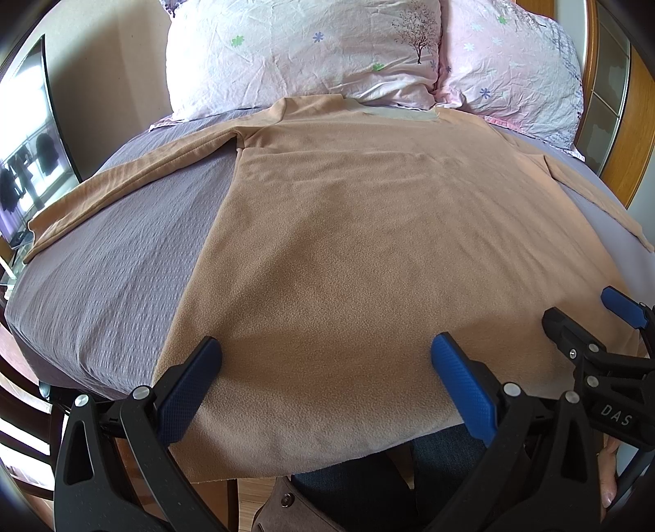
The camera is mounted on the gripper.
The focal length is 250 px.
the point at (430, 138) depth from viewpoint:
28.7 centimeters
camera range to the point at (464, 158):
25.5 centimeters
camera range to the point at (485, 166):
24.6 centimeters
distance from camera to the point at (424, 207):
18.6 centimeters
the point at (430, 138) to the point at (424, 207) dist:
17.2 centimeters
measured distance the point at (485, 166) to the point at (300, 120):
24.9 centimeters
